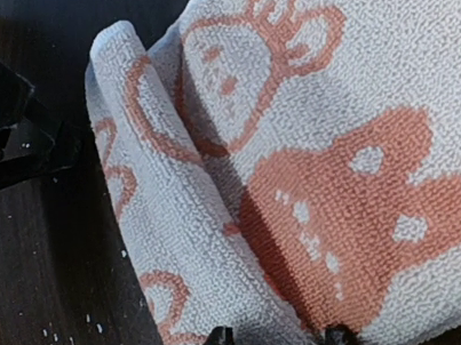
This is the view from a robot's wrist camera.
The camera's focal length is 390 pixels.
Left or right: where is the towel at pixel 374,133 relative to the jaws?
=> right
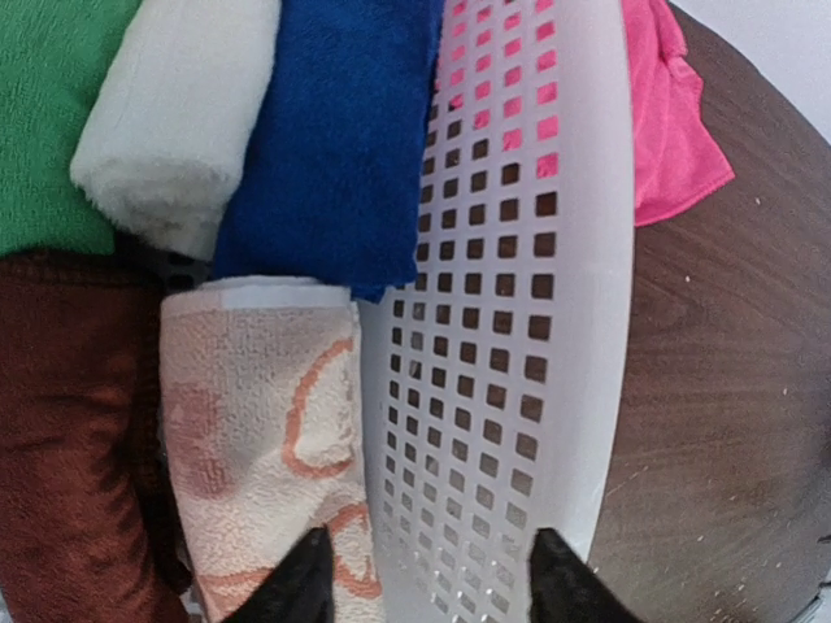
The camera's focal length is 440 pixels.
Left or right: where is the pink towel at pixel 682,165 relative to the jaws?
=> right
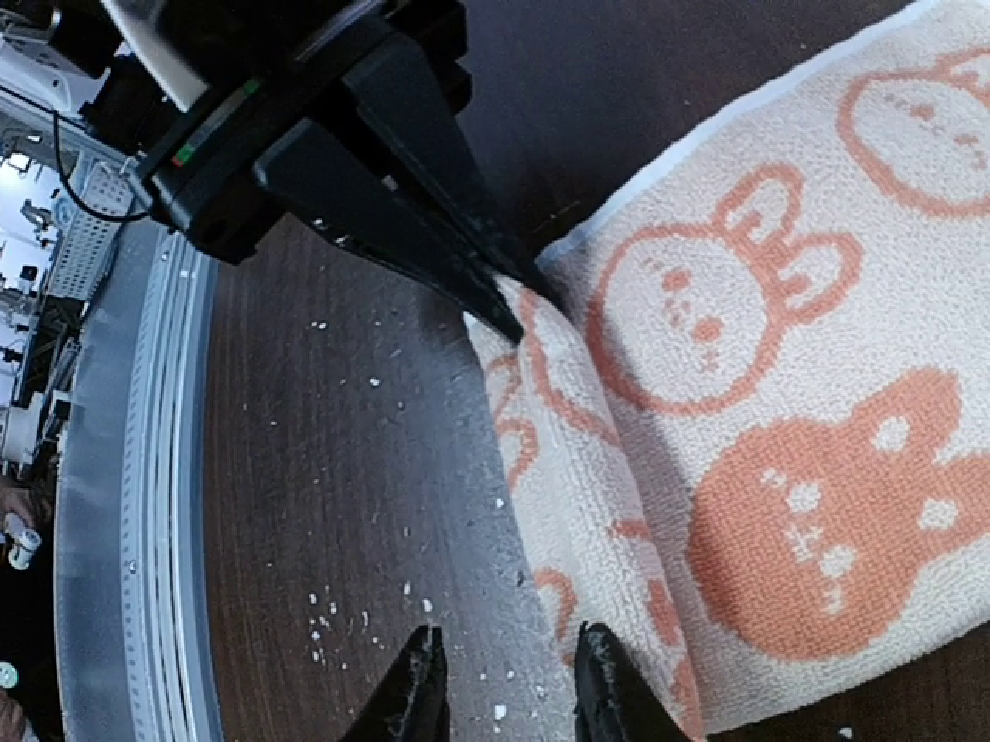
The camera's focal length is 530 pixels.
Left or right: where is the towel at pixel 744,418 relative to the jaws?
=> right
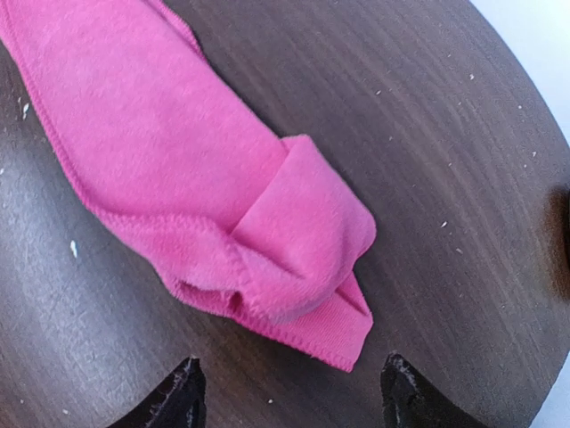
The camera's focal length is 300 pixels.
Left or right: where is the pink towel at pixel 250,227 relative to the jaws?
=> left
